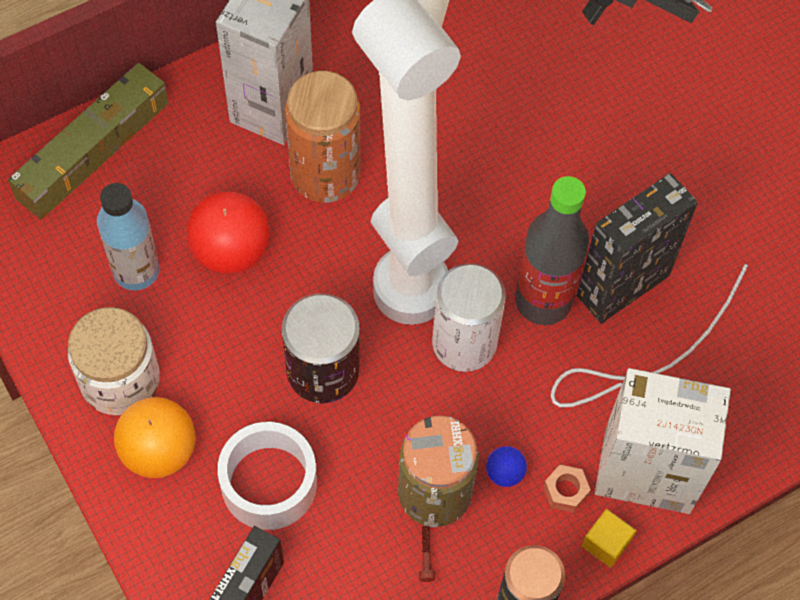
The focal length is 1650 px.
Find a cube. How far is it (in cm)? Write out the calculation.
Pixel: (608, 538)
Opposite edges: (595, 556), (621, 520)
Span in pixels = sqrt((621 - 595)^2 + (556 - 520)^2) = 44 px
Real span ≈ 4.4 cm
Depth = focal length * real span / span in pixels = 1650 * 4.4 / 44 = 165.0 cm
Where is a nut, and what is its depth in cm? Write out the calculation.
Pixel: (568, 476)
Opposite edges: (544, 484), (588, 493)
Span in pixels = sqrt((588 - 544)^2 + (493 - 484)^2) = 45 px
Real span ≈ 4.4 cm
Depth = focal length * real span / span in pixels = 1650 * 4.4 / 45 = 161.3 cm
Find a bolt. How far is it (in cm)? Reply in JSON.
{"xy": [426, 556], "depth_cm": 157.9}
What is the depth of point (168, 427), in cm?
156.8
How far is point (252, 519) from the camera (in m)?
1.576
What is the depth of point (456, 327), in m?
1.579
